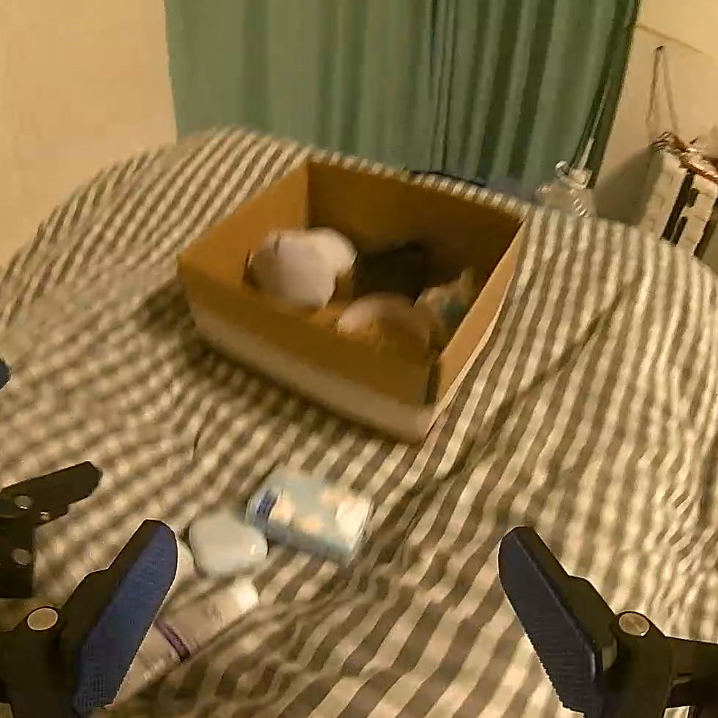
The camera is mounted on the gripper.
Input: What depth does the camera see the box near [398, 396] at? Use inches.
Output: ~11.1in
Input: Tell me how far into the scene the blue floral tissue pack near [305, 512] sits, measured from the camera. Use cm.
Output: ~27.3cm
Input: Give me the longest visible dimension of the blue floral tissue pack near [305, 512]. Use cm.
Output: ~7.4cm
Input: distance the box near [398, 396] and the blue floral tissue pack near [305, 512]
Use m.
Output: ~0.093m
